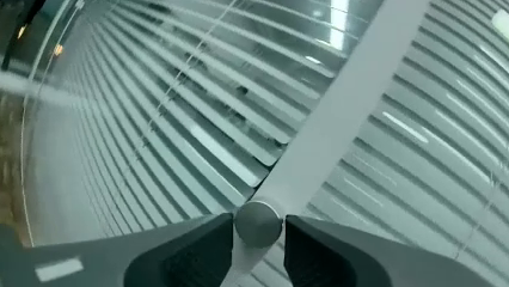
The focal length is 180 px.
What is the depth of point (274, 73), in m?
0.164
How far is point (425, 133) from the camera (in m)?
0.115
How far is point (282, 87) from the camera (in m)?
0.160
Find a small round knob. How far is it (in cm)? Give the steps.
Pixel: (258, 221)
Opposite edges: (240, 207), (275, 242)
Span in pixels = √((275 - 240)² + (242 - 207)²) = 49 px
Real span ≈ 2.6 cm
Depth = focal length × real span / span in pixels = 180 × 2.6 / 49 = 9.6 cm
